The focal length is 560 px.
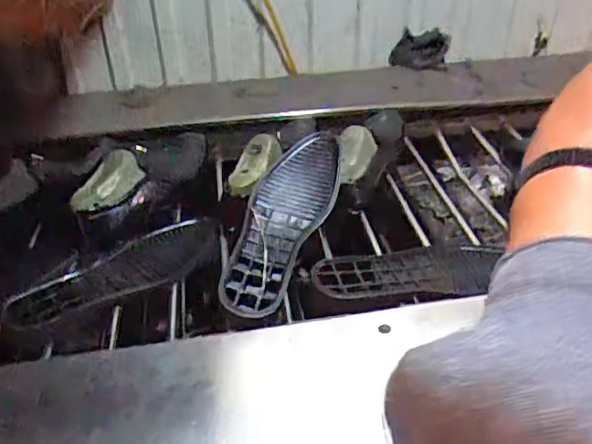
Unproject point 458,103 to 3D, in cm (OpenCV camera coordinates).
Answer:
(29.3, -21.4, 102.2)

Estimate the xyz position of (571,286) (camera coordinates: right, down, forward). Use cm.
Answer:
(11.8, 2.7, 24.1)

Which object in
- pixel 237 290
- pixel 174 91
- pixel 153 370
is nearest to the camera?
pixel 153 370

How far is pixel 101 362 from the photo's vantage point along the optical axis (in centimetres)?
54.9

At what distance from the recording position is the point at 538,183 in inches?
12.89

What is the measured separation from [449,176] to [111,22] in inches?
27.59

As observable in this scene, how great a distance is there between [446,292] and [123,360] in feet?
1.211

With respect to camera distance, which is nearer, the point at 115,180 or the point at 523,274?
the point at 523,274

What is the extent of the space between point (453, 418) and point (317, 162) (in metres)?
0.597

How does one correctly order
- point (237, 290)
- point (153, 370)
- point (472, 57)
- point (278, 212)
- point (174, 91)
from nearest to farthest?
point (153, 370) → point (237, 290) → point (278, 212) → point (174, 91) → point (472, 57)

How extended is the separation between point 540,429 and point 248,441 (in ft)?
1.164

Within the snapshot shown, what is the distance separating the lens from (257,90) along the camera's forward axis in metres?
1.137

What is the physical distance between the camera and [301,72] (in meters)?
1.151

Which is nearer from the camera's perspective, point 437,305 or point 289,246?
point 437,305

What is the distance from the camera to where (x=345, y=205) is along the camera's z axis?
0.795m

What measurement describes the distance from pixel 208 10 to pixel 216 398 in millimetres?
909

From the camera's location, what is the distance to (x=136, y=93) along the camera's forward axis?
103.1cm

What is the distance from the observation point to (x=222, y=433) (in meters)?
0.480

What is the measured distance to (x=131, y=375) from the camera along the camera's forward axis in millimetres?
533

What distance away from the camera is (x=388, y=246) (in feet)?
2.938

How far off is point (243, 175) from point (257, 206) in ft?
0.207

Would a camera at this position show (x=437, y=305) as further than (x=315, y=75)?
No

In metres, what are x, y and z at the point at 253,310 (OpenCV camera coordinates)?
(-0.046, 0.096, 0.616)
